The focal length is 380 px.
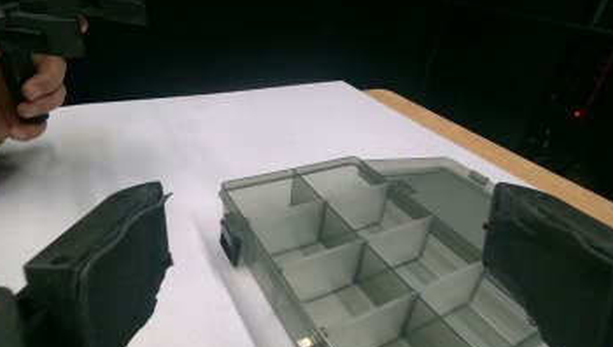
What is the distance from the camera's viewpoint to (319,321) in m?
0.24

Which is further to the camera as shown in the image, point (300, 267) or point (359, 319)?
point (300, 267)

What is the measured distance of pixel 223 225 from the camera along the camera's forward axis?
0.27 meters

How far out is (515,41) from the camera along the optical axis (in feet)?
4.55

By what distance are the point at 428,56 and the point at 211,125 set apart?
1178mm

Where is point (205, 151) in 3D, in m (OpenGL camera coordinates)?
(-0.112, 0.024, -0.417)

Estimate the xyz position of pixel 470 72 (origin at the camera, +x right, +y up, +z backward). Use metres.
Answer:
(0.643, 0.397, -1.523)

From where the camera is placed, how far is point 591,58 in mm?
1644

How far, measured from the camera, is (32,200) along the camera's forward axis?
0.31m

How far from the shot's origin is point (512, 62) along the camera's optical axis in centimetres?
141.8

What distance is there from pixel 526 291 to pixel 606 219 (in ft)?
1.37

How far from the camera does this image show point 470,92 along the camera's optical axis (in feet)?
5.07

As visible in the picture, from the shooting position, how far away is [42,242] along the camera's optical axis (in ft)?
0.90

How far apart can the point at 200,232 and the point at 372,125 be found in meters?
0.31

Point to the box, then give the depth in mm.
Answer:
(359,262), 258 mm

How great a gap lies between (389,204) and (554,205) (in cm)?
23.9

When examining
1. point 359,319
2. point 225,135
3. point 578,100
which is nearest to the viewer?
point 359,319

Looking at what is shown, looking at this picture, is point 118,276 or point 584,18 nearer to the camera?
point 118,276
